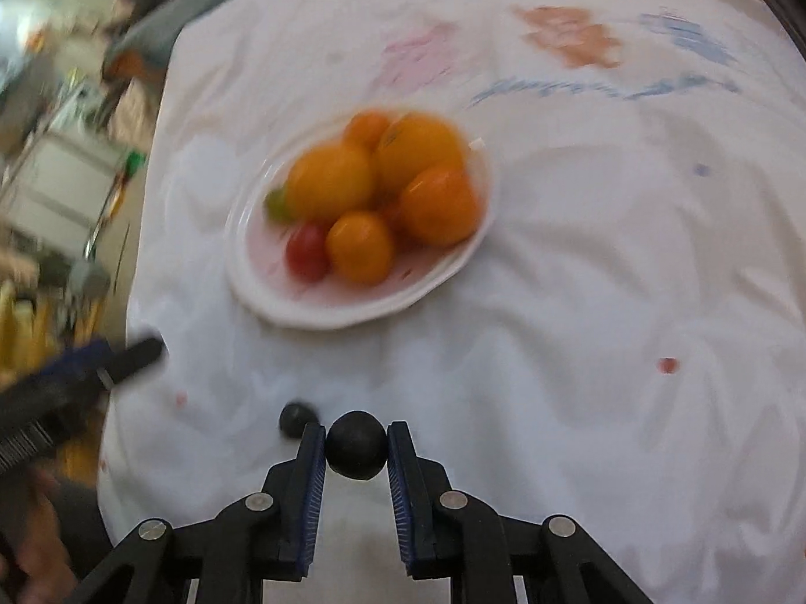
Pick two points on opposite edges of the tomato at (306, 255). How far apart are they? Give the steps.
Actual size ≈ 3.9 cm
Endpoints: (303, 223), (309, 282)
Apparent size = √((309 − 303)² + (282 − 223)²) = 59 px
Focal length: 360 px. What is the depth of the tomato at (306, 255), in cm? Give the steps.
Depth = focal length × actual size ÷ apparent size = 360 × 3.9 ÷ 59 = 23.8 cm
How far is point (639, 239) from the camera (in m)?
0.148
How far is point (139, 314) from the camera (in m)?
0.300
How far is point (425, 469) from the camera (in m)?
0.092
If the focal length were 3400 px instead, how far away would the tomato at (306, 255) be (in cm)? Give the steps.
Depth = focal length × actual size ÷ apparent size = 3400 × 3.9 ÷ 59 = 224.7 cm
